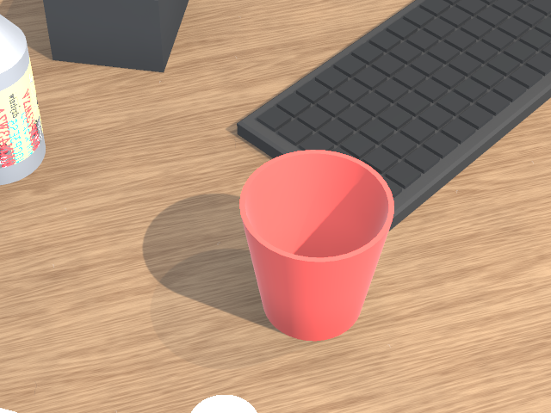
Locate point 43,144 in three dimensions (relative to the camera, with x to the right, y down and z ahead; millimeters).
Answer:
(-152, -40, 788)

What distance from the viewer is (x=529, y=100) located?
0.813 m

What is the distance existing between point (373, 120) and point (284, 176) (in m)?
0.134

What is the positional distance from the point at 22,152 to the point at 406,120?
25.0 centimetres

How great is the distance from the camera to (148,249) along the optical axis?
0.737 meters

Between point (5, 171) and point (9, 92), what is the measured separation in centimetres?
6.3

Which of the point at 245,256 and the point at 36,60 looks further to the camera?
the point at 36,60

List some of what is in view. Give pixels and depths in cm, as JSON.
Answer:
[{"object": "cup", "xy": [315, 224], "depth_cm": 70.6}]

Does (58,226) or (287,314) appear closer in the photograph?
(287,314)

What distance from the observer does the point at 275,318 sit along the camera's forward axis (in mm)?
686

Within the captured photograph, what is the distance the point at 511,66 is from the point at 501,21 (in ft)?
0.172

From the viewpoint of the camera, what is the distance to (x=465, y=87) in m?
0.817

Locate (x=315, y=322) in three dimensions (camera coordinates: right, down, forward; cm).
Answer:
(2.2, 6.5, 67.1)

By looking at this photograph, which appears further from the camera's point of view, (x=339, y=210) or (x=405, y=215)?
(x=405, y=215)

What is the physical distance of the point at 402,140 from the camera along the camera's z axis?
78.0 cm

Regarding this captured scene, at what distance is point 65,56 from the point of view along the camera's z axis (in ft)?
2.802

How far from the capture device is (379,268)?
0.728 m

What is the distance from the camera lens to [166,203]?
30.05 inches
